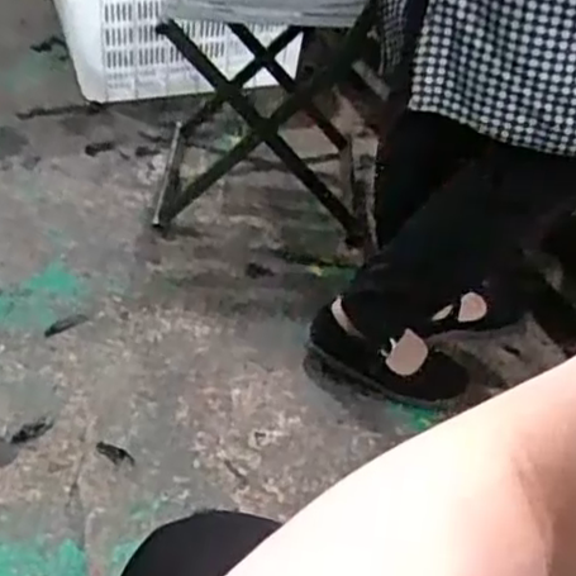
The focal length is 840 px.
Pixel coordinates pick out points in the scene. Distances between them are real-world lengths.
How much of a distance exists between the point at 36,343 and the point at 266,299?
348mm

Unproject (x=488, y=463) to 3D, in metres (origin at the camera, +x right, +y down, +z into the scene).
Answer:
(0.078, 0.068, 0.337)

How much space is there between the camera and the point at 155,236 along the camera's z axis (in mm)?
1398

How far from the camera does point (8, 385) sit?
3.674 feet

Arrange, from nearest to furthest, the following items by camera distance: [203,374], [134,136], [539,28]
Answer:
1. [539,28]
2. [203,374]
3. [134,136]

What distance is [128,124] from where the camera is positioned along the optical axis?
1723mm

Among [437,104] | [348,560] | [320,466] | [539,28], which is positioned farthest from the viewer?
[320,466]

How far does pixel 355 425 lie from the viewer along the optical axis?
110.2cm

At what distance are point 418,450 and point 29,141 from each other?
149.6 centimetres

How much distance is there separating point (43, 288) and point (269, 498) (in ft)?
1.724

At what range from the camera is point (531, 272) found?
3.965 feet

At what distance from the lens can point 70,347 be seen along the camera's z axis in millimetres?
1183

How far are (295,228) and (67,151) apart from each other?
1.729 feet

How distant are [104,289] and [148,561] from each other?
36.80 inches

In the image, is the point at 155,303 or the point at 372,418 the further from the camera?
the point at 155,303

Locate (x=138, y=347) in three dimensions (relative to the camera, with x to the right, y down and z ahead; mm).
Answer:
(-213, 84, 1198)

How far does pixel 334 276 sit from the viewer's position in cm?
132.1

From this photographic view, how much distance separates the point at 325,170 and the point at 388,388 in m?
0.557

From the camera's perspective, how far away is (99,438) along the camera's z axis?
1.054m

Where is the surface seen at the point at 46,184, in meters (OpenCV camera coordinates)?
(-0.455, -0.195, 1.551)

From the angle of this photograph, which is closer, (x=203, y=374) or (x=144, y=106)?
(x=203, y=374)

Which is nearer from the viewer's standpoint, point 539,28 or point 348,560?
point 348,560

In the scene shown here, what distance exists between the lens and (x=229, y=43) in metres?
1.761
